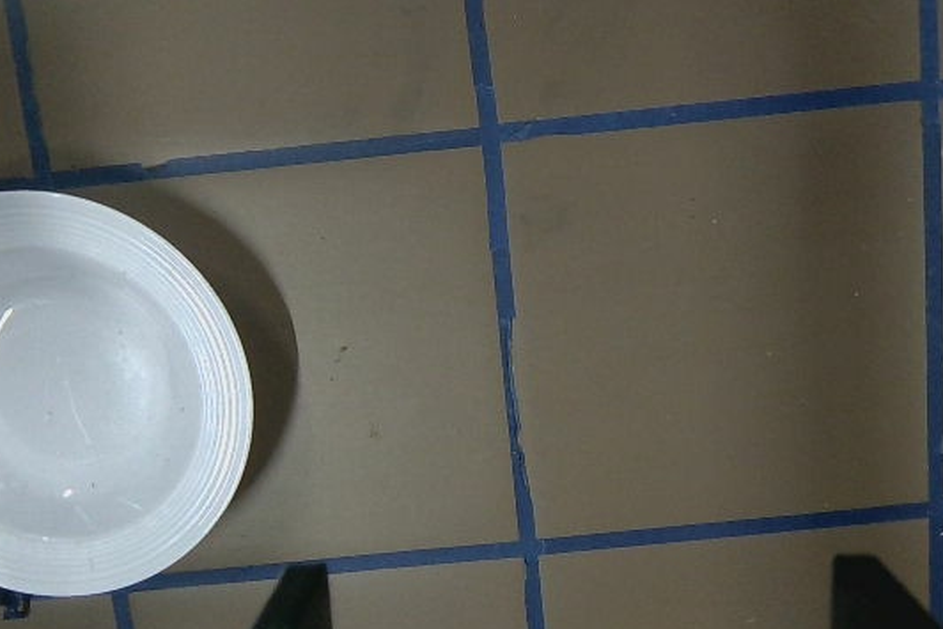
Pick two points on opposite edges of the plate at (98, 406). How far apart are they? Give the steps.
Real size ~ 21.6 cm
Edge pixels: (98, 204), (98, 592)
Size in the image = 592 - 204 = 388 px
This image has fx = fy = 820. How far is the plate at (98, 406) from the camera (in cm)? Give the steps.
Distance from the camera = focal length * real size / size in the image = 820 * 21.6 / 388 = 45.6 cm
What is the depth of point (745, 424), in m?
0.47
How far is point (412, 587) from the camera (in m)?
0.49
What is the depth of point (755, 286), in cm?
45.9
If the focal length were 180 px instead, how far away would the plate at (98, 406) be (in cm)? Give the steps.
Distance from the camera = focal length * real size / size in the image = 180 * 21.6 / 388 = 10.0 cm
